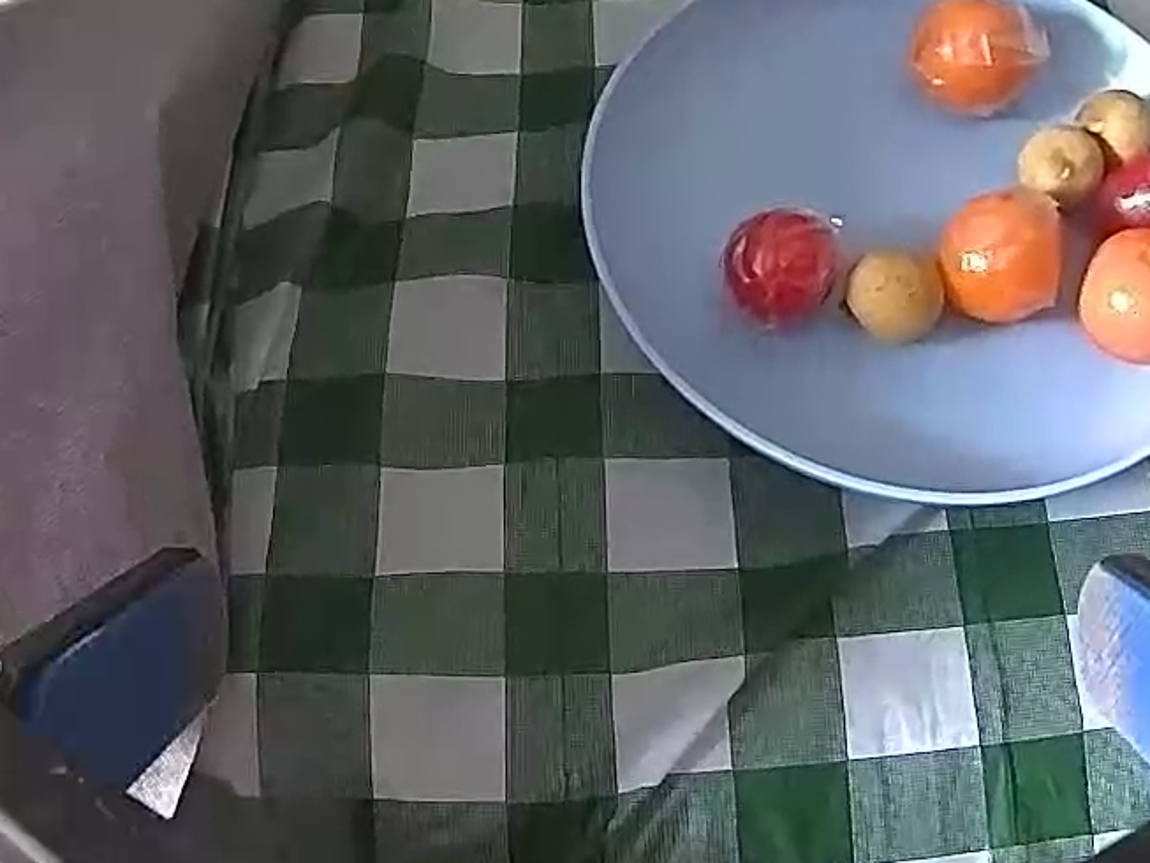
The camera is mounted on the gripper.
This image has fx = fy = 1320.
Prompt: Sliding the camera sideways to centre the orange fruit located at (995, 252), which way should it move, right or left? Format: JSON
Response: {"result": "right"}

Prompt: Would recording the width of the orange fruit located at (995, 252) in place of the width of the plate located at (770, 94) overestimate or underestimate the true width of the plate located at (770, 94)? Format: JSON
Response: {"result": "underestimate"}

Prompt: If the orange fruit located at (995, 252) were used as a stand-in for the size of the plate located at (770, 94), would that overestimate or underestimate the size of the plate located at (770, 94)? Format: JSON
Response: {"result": "underestimate"}

